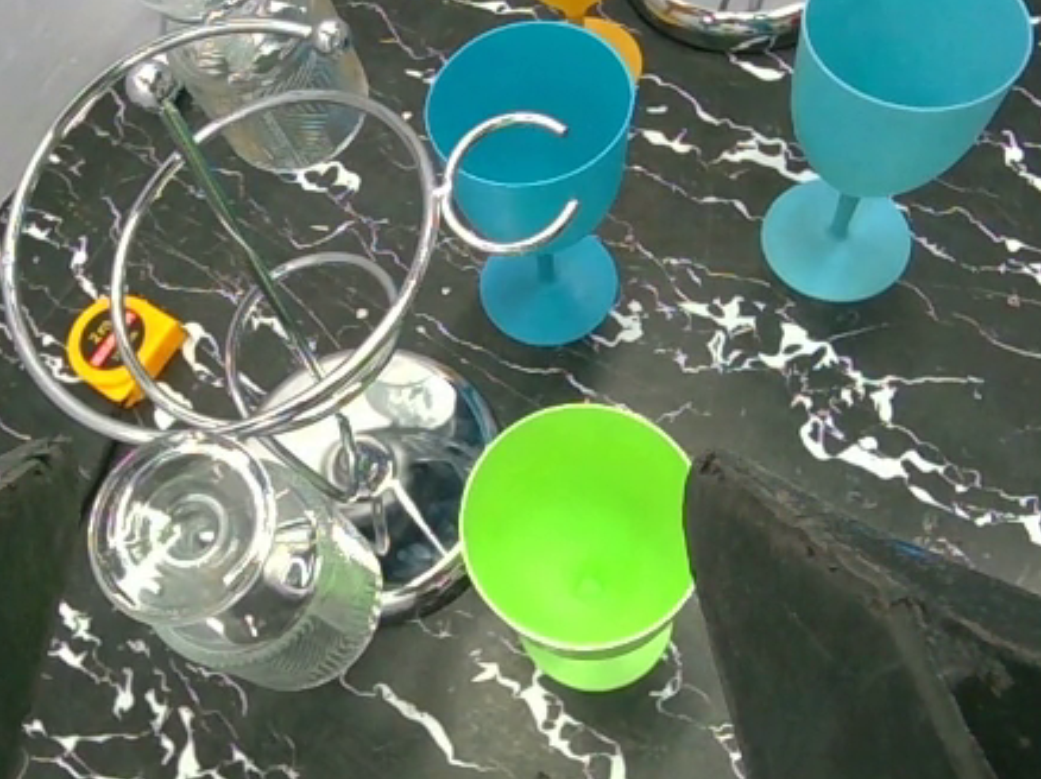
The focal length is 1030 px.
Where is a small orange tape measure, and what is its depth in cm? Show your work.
Pixel: (86, 350)
Opposite edges: (90, 383), (149, 305)
Apparent size = √((149 - 90)² + (383 - 305)²) = 98 px
Physical size ≈ 5.5 cm
Distance from the camera = focal length · physical size / apparent size = 1030 · 5.5 / 98 = 57.8 cm
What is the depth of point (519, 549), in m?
0.387
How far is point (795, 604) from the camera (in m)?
0.109
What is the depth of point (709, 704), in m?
0.463
